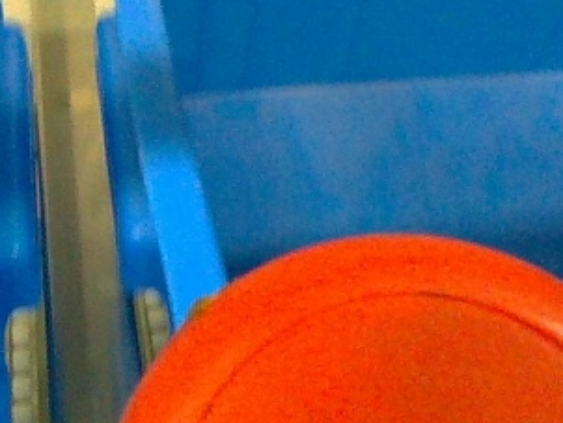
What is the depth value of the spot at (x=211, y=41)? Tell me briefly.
Roughly 0.413 m from the viewpoint.
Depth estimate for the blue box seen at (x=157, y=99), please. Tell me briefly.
It's 0.220 m away.
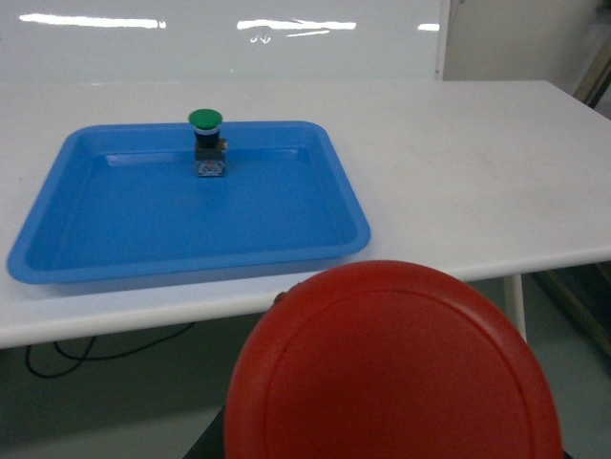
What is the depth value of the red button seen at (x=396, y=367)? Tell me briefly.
Roughly 0.073 m from the viewpoint.
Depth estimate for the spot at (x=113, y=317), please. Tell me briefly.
It's 0.330 m away.
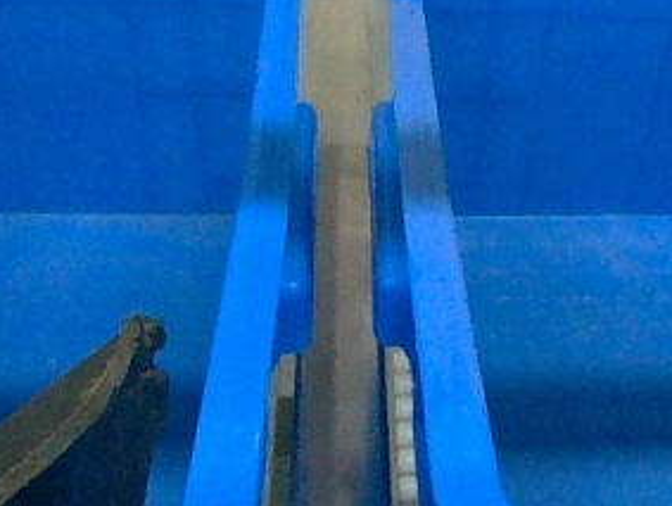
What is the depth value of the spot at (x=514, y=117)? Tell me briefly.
Roughly 0.489 m from the viewpoint.
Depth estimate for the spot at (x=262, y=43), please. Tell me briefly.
It's 0.368 m away.
